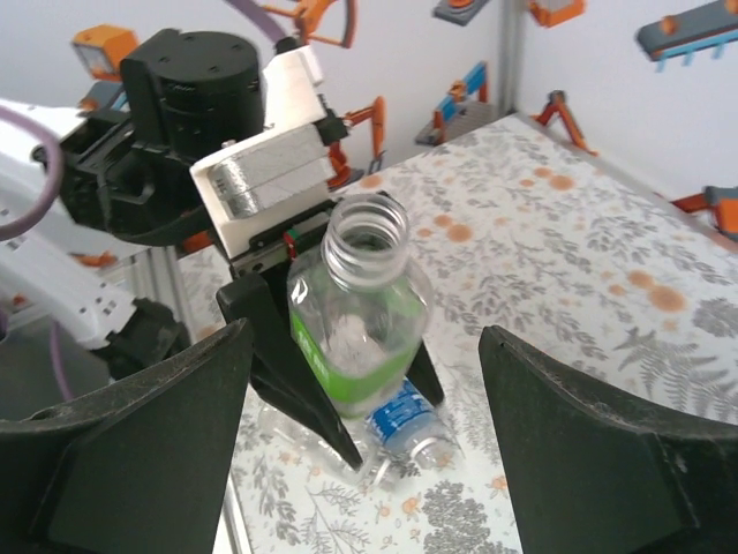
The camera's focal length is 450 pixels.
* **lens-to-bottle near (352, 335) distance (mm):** 193
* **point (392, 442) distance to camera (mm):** 476
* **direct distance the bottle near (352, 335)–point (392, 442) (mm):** 322
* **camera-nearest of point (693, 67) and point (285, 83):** point (285, 83)
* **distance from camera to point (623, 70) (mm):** 695
